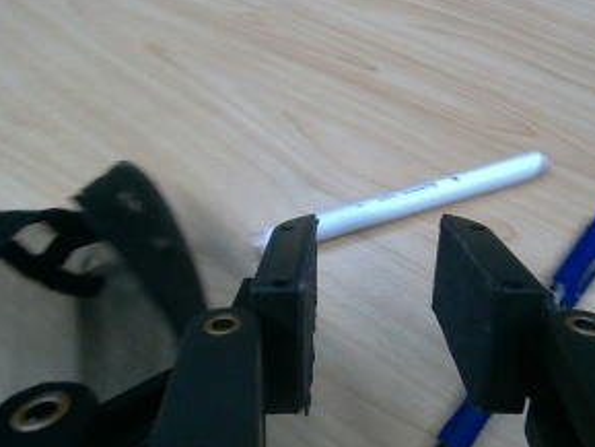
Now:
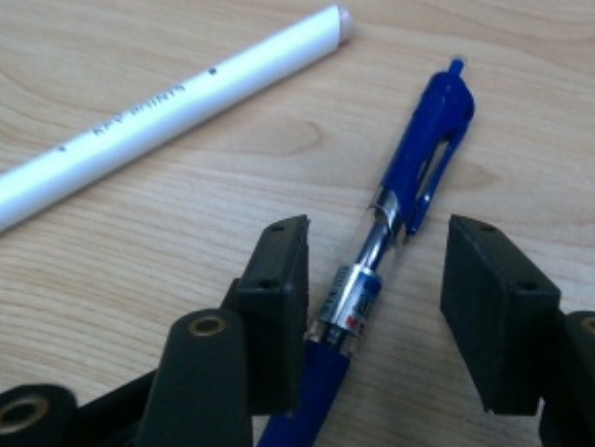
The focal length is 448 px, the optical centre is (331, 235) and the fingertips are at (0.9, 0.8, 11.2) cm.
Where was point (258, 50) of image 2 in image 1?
[485, 170]
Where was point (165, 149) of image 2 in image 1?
[411, 217]
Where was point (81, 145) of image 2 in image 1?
[370, 205]
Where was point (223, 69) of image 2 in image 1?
[462, 178]
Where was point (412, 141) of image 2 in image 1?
[578, 255]
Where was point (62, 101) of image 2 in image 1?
[347, 169]
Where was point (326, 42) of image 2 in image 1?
[528, 174]
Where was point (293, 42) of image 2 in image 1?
[508, 170]
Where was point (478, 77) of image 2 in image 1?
out of view
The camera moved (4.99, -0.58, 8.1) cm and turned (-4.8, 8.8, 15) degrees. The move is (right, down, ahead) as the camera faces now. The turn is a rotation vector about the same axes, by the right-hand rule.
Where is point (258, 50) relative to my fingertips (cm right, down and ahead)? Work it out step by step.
Match in image 1: (485, 170)
Lens distortion: small
Without the rotation = (485, 170) rotated by (4.8, -8.8, -15) degrees = (388, 106)
Disparity in x = 388 - 258 = 130 px
Pixels from centre = 388 - 331 = 57 px
Depth = (focal length * move right - pixels from centre * move ahead) / disparity = (448 * 4.99 - 57 * 8.1) / 130 = (2235.52 - 461.7) / 130 = 1773.82 / 130 = 13.6 cm
Right of the camera = (x - centre x) * depth / focal length = (258 - 331) * 13.6 / 448 = -2.2 cm
Down from the camera = (y - centre y) * depth / focal length = (50 - 235) * 13.6 / 448 = -5.6 cm
From the fingertips = (right, down, depth) - fingertips = (-2.2, -5.6, 13.6) - (0.9, 0.8, 11.2) = (-3.1, -6.4, 2.4) cm
Is that point where the fingertips would close? no
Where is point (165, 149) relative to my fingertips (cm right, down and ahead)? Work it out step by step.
Match in image 1: (411, 217)
Lens distortion: small
Without the rotation = (411, 217) rotated by (4.8, -8.8, -15) degrees = (330, 169)
Disparity in x = 330 - 165 = 165 px
Pixels from centre = 330 - 331 = -1 px
Depth = (focal length * move right - pixels from centre * move ahead) / disparity = (448 * 4.99 - (-1) * 8.1) / 165 = (2235.52 - (-8.1)) / 165 = 2243.62 / 165 = 13.6 cm
Right of the camera = (x - centre x) * depth / focal length = (165 - 331) * 13.6 / 448 = -5.0 cm
Down from the camera = (y - centre y) * depth / focal length = (149 - 235) * 13.6 / 448 = -2.6 cm
From the fingertips = (right, down, depth) - fingertips = (-5.0, -2.6, 13.6) - (0.9, 0.8, 11.2) = (-5.9, -3.4, 2.4) cm
Is that point where the fingertips would close? no
